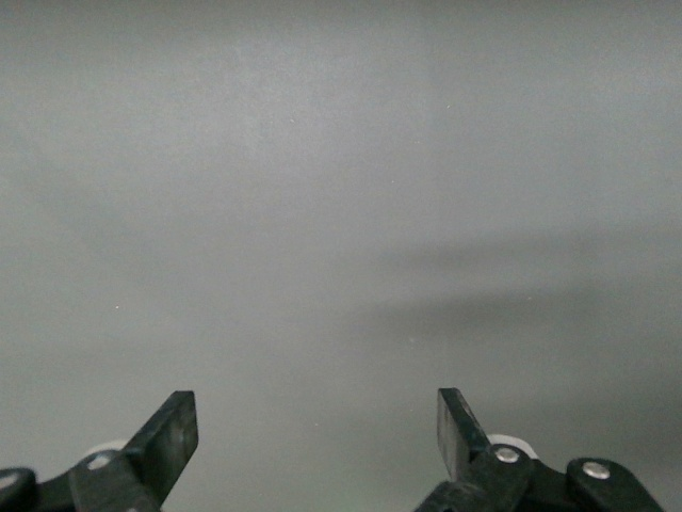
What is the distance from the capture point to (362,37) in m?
0.462

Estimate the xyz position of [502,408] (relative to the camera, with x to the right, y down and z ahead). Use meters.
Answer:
(0.217, 0.202, 0.563)

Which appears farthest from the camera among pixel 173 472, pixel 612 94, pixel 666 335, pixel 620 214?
pixel 666 335

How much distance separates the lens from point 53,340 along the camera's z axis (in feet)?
1.887

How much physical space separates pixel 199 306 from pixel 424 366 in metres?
0.312

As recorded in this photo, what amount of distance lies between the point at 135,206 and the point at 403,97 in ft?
1.172

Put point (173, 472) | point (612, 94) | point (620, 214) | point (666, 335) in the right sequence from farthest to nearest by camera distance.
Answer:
point (666, 335), point (620, 214), point (612, 94), point (173, 472)

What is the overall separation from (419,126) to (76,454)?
2.241 feet

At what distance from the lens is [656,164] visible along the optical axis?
477mm

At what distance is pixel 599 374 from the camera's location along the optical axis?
1.785 feet

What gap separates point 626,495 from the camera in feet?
0.291

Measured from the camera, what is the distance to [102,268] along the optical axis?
0.545 m

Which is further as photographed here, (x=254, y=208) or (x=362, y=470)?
(x=362, y=470)

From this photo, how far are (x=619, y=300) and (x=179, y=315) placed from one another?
0.573 m

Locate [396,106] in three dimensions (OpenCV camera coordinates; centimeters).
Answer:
(6.1, -17.9, 47.7)

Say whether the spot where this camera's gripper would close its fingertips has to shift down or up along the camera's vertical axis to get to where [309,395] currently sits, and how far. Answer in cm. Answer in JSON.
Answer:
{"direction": "down", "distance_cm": 12.5}

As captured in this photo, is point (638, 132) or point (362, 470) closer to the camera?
point (638, 132)

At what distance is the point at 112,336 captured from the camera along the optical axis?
569 mm

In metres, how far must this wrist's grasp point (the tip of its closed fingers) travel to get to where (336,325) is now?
0.383

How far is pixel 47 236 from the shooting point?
539 mm

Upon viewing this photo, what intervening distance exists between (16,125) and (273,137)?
1.052ft

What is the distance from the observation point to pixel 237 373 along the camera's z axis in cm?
57.2

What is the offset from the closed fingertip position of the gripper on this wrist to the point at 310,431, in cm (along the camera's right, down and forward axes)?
(-3.8, 18.2, 42.4)

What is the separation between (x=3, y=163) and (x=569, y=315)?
0.745m

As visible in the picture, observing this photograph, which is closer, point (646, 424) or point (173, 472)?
point (173, 472)

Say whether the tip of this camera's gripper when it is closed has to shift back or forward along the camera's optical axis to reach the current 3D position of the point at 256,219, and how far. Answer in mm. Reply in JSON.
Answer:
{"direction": "forward", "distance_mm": 354}

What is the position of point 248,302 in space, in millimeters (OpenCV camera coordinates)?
(-126, 55, 546)
